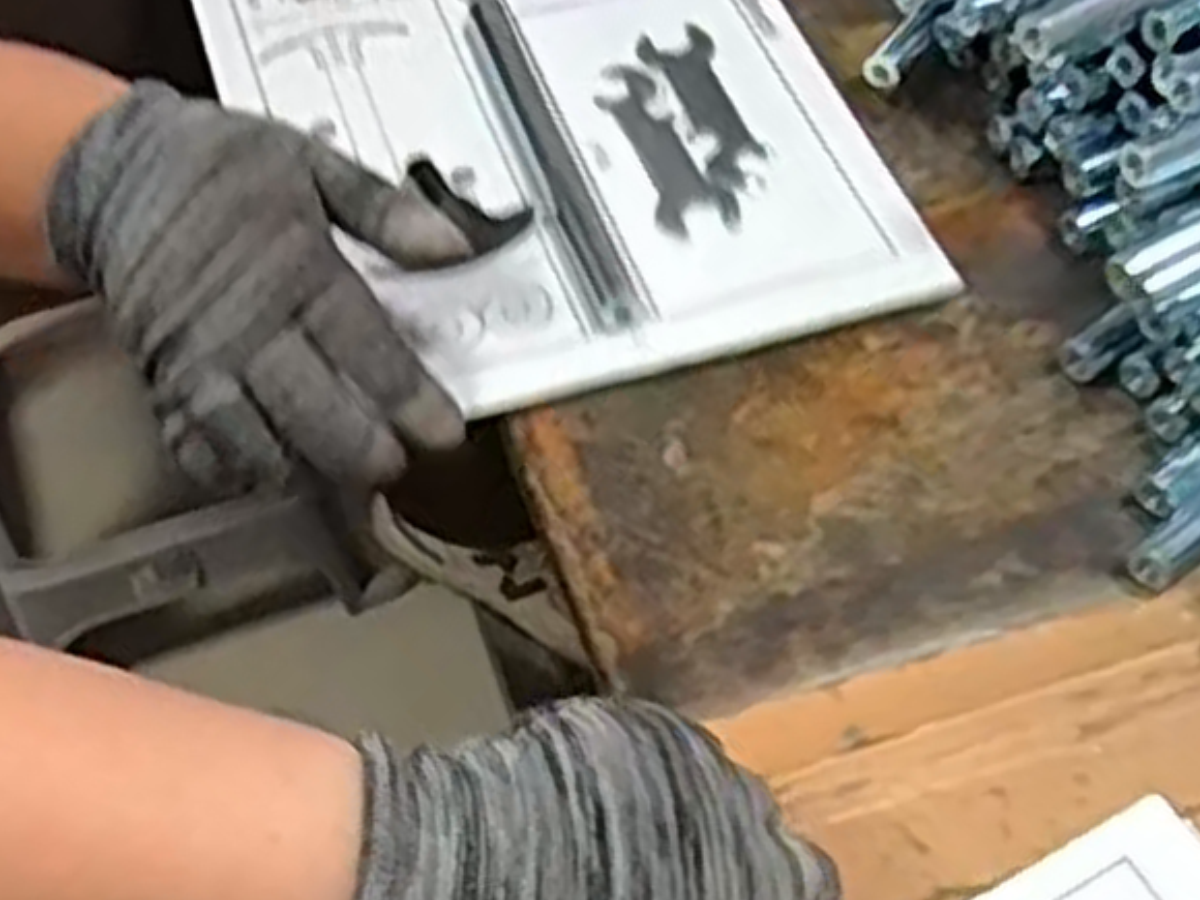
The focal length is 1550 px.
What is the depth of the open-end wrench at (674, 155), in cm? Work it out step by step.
Opposite edges: (648, 72), (725, 227)
True size across the view: about 6.4 cm
Size in the image = sqrt((725 - 648)^2 + (227 - 72)^2) = 173 px
Depth = focal length * true size / size in the image = 1550 * 6.4 / 173 = 57.3 cm
